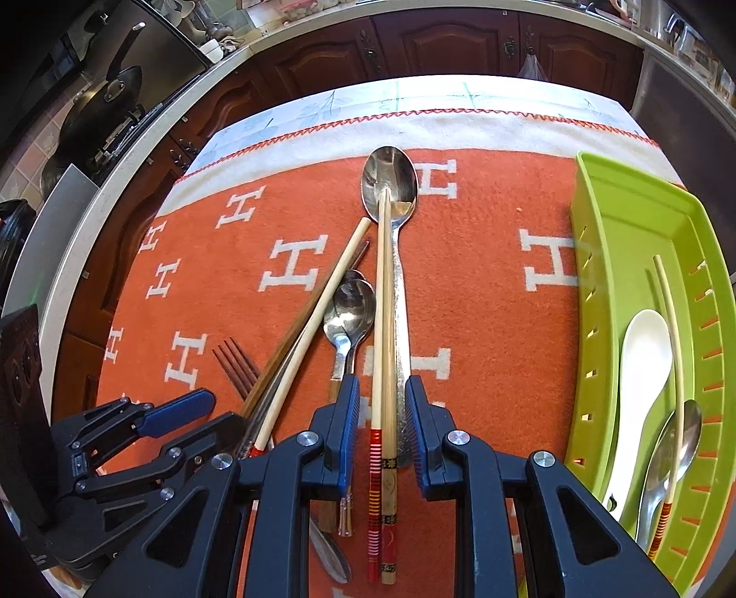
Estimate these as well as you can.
**Question:** Kindly provide the distance between the long metal spoon @ (391, 180) and the spot at (242, 462). I need it in cm. Answer in a sentence.
**Answer:** The distance from the long metal spoon @ (391, 180) to the spot at (242, 462) is 18.0 cm.

**Question:** Is the distance from the camera to the pale chopstick @ (308, 333) greater than the distance to the spot at (153, 378)? Write 1 for yes and 0 for no.
**Answer:** 0

**Question:** Is the long metal spoon @ (391, 180) nearer the camera than the spot at (174, 322), or is it the reverse? Answer in a sentence.
**Answer:** Between the long metal spoon @ (391, 180) and the spot at (174, 322), the lens is nearest to the long metal spoon @ (391, 180).

